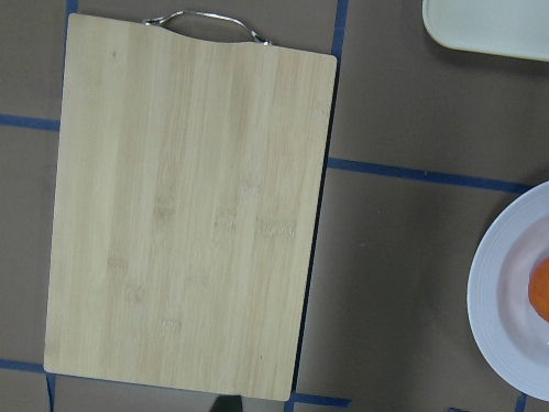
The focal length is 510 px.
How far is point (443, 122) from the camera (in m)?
0.488
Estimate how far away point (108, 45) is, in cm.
46.1
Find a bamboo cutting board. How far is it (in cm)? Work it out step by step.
Pixel: (193, 140)
Endpoints: (159, 384), (202, 41)
Size in the image = √((202 − 159)² + (384 − 41)²) = 346 px
Actual size ≈ 33.2 cm
Distance = focal length × actual size / size in the image = 510 × 33.2 / 346 = 48.9 cm
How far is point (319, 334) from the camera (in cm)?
51.6
